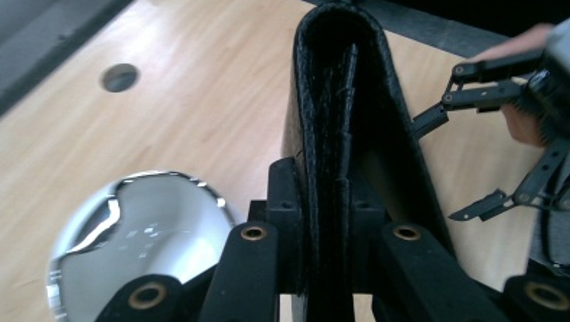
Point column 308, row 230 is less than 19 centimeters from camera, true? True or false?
true
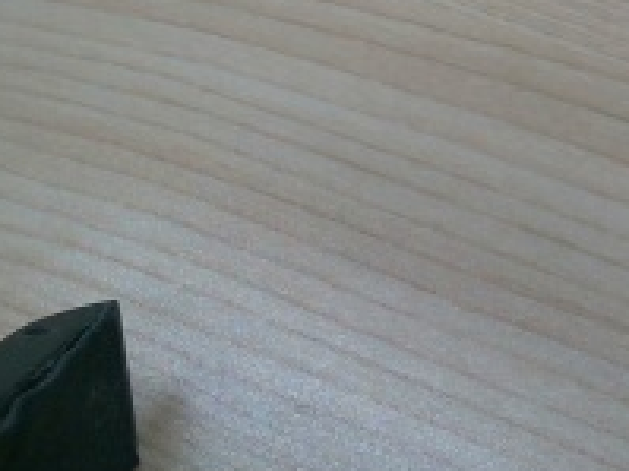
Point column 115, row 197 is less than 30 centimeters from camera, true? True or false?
true
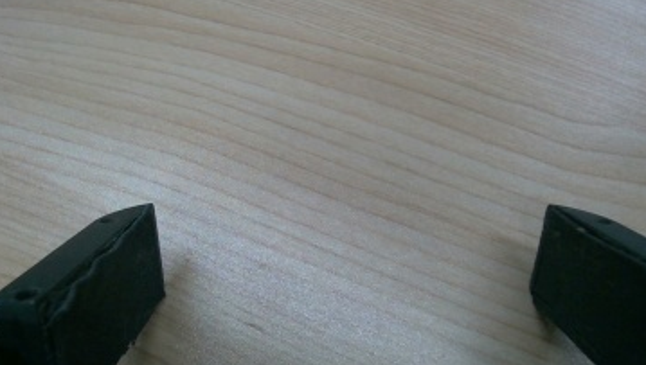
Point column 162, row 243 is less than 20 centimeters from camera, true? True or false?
true
